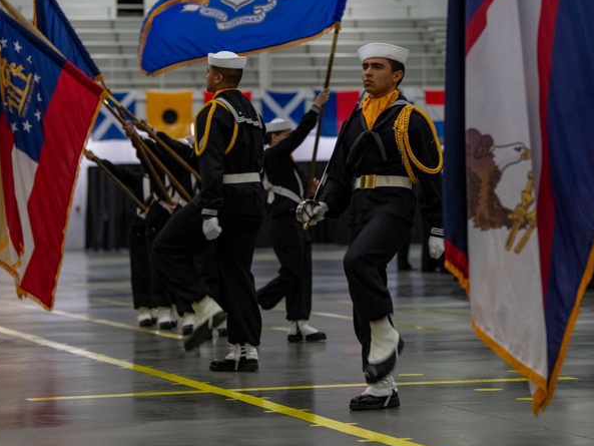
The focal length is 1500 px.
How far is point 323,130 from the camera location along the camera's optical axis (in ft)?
108

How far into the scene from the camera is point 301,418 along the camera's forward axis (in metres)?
7.05

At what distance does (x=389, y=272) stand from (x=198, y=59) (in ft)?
37.6

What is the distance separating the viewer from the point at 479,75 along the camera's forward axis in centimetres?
518

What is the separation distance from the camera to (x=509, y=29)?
5.13m

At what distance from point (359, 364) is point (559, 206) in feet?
15.3

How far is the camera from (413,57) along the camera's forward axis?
126ft

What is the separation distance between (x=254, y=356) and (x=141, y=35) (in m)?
3.65

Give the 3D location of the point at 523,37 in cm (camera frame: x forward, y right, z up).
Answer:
(515, 78, 64)

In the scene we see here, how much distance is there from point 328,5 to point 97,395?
3.94m

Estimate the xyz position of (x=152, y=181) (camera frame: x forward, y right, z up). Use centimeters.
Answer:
(1267, -121, 35)

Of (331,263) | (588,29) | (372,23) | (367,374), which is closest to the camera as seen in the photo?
(588,29)

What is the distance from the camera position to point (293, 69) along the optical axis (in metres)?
40.2

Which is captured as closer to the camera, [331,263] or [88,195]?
[331,263]

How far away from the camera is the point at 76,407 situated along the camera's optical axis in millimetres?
7707

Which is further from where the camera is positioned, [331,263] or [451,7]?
[331,263]

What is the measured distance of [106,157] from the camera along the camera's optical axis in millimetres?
36848

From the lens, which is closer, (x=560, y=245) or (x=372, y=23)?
(x=560, y=245)

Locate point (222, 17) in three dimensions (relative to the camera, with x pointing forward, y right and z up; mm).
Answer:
(11425, -565, 1566)

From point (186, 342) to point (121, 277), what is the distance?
13.3 meters

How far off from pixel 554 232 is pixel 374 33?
37564 mm

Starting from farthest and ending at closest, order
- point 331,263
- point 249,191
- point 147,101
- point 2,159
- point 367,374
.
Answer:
point 147,101
point 331,263
point 2,159
point 249,191
point 367,374

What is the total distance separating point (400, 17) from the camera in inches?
1679
